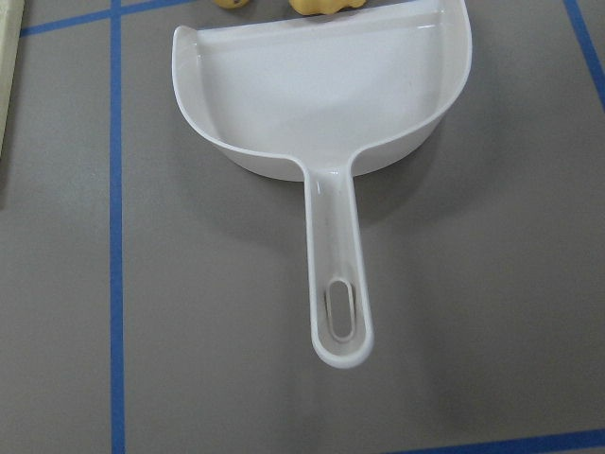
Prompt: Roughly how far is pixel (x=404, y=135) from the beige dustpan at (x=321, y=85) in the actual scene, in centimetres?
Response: Approximately 11.6 cm

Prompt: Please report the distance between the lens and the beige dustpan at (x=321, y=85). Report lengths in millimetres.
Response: Approximately 369 mm

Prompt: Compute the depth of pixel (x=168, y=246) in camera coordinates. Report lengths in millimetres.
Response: Approximately 347 mm

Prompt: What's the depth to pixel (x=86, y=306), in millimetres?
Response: Approximately 341 mm

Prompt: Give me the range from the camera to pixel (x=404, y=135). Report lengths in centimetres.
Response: Approximately 28.4 cm

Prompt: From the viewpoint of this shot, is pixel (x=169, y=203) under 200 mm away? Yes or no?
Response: No

